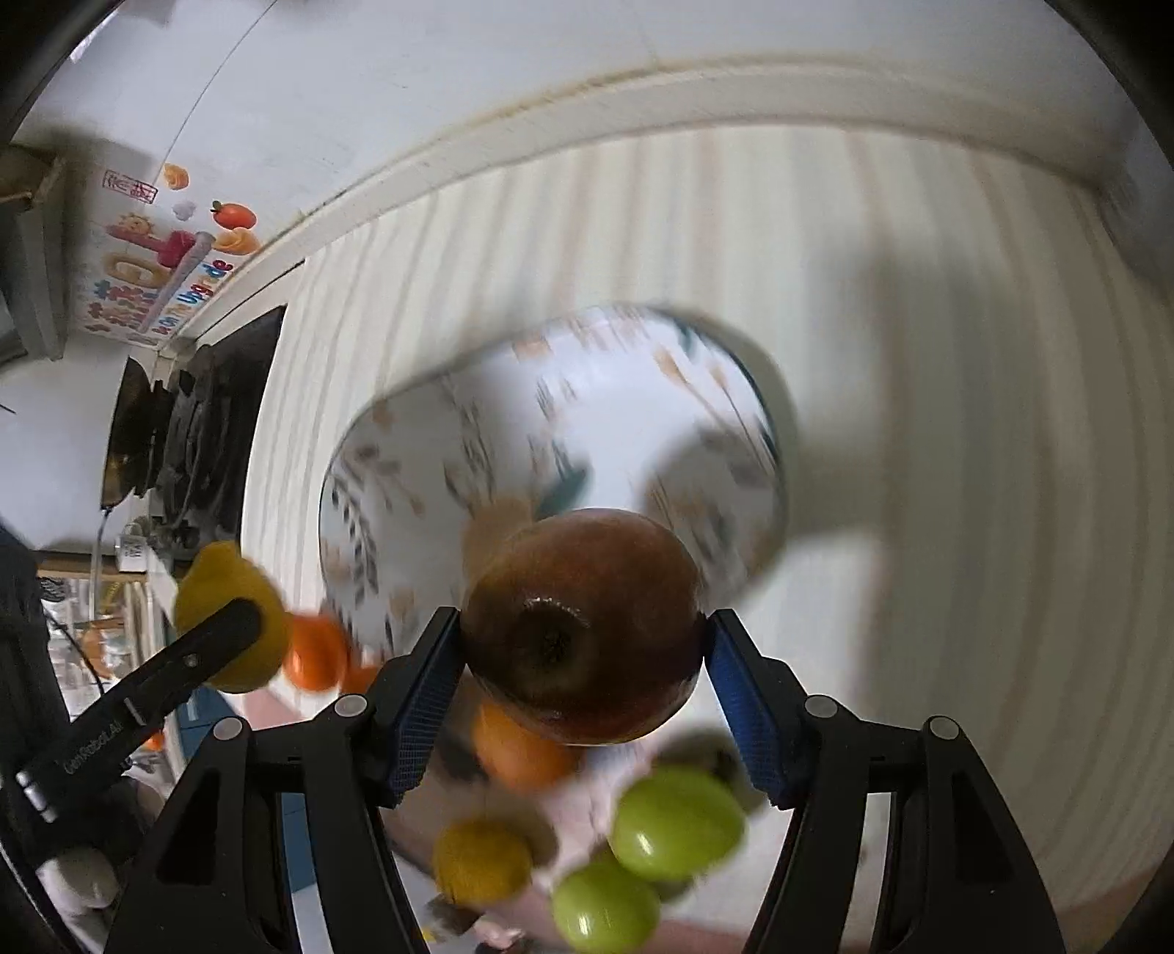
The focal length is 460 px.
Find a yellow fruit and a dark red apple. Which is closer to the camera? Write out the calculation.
Yellow fruit: pixel (221, 574), depth ≈ 13.9 cm
Dark red apple: pixel (580, 624), depth ≈ 9.1 cm
Comparison: 9.1 < 13.9
Closer: dark red apple
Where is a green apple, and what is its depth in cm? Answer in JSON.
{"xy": [679, 820], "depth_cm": 13.7}
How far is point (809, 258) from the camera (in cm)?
18.2
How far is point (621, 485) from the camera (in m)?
0.206
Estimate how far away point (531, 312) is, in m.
0.248
